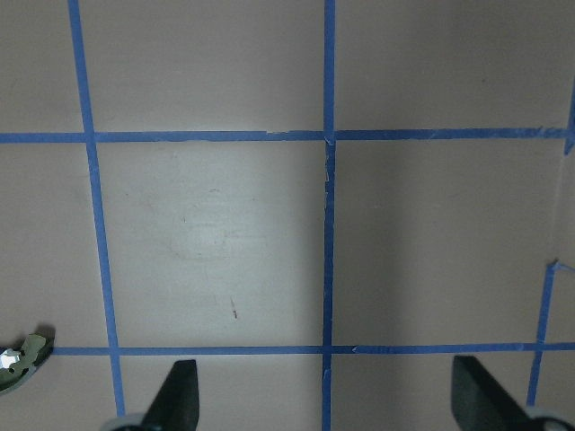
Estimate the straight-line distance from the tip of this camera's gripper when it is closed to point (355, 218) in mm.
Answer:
288

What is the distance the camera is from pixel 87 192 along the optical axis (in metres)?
0.431

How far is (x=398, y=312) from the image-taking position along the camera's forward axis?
0.462 m

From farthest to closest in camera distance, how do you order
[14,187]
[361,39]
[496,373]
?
[496,373]
[14,187]
[361,39]

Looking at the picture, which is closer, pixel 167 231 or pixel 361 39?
pixel 361 39

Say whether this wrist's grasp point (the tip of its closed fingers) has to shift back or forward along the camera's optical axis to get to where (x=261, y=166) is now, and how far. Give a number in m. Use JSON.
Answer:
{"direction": "forward", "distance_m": 0.265}

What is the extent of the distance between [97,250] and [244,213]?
0.538 feet

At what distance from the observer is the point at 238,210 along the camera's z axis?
0.436 meters

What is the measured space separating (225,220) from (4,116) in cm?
24.1

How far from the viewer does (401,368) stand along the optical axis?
479 mm

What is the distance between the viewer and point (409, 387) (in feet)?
1.591

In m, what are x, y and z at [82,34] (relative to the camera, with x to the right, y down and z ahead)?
(-0.198, -0.174, 0.396)

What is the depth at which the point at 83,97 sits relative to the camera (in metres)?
0.409

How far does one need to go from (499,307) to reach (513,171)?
15.2cm

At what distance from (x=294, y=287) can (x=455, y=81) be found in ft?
0.875

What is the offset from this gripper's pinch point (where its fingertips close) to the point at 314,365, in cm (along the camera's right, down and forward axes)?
(1.6, 11.2, 31.8)

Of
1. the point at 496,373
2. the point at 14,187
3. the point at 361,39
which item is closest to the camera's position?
the point at 361,39

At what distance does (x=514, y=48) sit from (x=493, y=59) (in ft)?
0.070

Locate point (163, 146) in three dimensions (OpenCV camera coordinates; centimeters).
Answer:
(-12.7, -7.1, 42.0)

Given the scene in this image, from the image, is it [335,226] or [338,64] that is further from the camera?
[335,226]

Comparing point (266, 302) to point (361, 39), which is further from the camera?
point (266, 302)

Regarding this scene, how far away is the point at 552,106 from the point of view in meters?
0.410

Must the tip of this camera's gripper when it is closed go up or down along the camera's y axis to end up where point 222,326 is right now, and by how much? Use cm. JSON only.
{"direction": "down", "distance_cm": 6.5}

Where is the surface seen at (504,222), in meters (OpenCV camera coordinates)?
(0.226, 0.005, 0.438)

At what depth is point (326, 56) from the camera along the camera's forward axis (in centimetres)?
40.0

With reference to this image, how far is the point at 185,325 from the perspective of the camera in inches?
18.37

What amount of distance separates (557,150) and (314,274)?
278 millimetres
